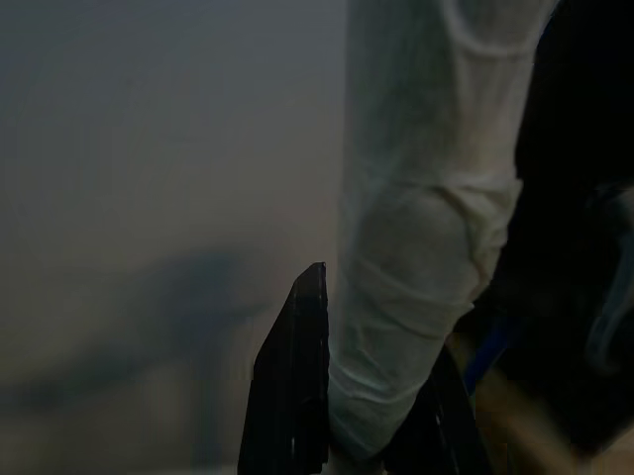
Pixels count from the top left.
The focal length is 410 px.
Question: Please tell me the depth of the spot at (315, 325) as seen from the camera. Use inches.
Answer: About 3 inches.

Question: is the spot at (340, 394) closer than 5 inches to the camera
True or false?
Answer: True.

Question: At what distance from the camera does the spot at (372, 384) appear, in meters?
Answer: About 0.06 meters.

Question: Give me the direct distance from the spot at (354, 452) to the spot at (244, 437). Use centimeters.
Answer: About 2 centimeters.

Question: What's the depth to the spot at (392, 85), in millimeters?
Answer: About 50 millimeters.

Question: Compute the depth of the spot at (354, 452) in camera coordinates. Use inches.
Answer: About 3 inches.

